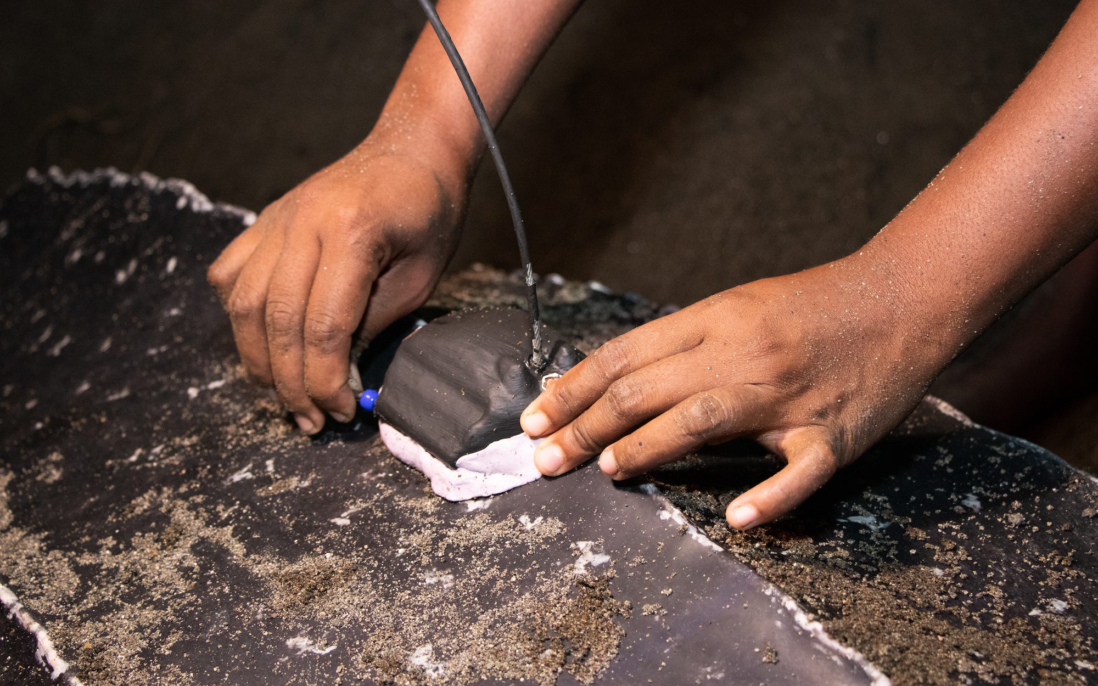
What distance separates the black device housing seen at (466,380) from the camera?
=> 44.1 cm
How far off is the white epoxy adhesive seen at (469,466) from whoever took this picture?
=> 43.7 cm
